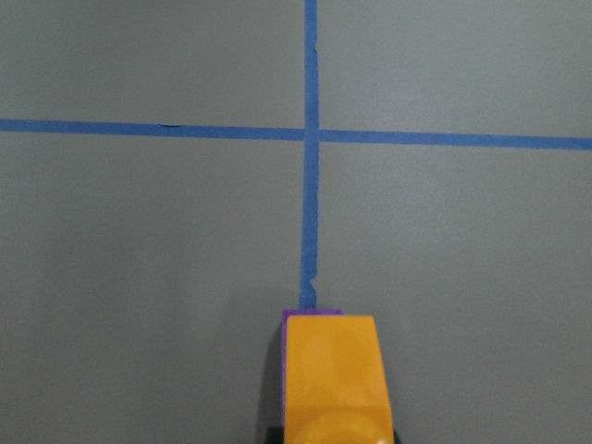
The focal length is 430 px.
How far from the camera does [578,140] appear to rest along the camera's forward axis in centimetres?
29.2

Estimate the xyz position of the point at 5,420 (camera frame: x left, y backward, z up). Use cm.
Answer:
(14.3, -20.8, -9.8)

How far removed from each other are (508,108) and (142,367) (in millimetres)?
289

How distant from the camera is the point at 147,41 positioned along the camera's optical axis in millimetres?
325

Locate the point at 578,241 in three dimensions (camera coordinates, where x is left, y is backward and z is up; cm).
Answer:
(-17.0, -25.8, -1.3)

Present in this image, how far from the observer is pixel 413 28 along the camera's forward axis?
1.106 ft

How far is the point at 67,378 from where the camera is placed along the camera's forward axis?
0.217m

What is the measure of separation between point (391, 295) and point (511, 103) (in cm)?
17.3

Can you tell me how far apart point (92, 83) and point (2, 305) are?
0.162 metres

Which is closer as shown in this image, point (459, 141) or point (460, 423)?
point (460, 423)

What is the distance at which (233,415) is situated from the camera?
0.211m

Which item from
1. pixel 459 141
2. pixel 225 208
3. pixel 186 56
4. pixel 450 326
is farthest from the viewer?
pixel 186 56

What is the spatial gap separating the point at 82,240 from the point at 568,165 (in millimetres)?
311

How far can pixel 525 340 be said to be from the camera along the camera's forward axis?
9.09 inches

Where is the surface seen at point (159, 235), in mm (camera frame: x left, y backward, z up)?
(82, -254, -9)

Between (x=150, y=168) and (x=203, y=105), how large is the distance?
60mm

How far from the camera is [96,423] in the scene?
20.8 centimetres

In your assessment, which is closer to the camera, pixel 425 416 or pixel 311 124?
pixel 425 416

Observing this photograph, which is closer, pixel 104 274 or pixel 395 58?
pixel 104 274

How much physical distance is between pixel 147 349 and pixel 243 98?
0.177m

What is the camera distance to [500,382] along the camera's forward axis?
221 millimetres

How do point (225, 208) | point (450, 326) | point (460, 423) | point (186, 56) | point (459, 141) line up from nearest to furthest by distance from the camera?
point (460, 423) < point (450, 326) < point (225, 208) < point (459, 141) < point (186, 56)

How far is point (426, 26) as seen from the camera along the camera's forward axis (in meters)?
0.338
